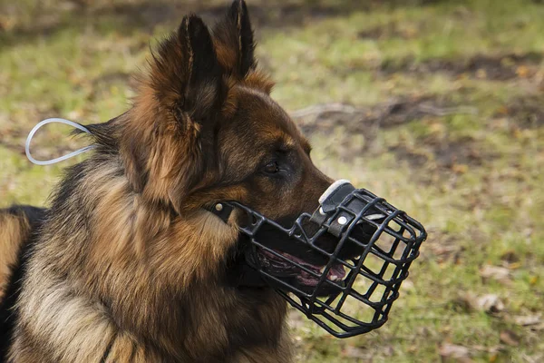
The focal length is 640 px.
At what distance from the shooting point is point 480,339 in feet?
13.8

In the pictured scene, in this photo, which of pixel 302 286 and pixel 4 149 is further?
pixel 4 149

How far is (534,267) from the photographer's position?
16.6 feet

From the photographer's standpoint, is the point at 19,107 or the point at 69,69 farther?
the point at 69,69

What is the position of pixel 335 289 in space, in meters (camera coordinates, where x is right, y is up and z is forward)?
(0.29, -0.48, 2.86)

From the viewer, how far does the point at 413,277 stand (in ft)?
16.4

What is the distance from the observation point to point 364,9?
12.3 m

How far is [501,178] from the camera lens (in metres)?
6.62

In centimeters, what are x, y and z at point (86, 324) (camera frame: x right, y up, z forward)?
(-83, -64, 284)

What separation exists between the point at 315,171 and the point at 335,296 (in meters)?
0.58

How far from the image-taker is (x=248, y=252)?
282 cm

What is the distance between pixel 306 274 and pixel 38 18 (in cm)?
1039

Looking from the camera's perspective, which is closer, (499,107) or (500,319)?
(500,319)

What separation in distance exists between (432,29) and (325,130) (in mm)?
4594

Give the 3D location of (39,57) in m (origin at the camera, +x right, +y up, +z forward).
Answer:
(-3.64, 1.94, 9.96)

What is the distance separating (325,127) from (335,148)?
0.53 metres

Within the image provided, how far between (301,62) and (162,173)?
771 cm

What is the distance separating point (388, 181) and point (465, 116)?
2082 mm

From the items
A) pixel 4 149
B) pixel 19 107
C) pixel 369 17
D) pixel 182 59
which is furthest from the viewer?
pixel 369 17

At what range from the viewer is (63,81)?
9148 mm

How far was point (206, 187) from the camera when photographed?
269cm

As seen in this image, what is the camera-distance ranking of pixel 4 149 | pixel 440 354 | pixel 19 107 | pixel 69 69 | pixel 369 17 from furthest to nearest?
pixel 369 17, pixel 69 69, pixel 19 107, pixel 4 149, pixel 440 354

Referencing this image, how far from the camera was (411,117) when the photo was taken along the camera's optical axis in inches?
313
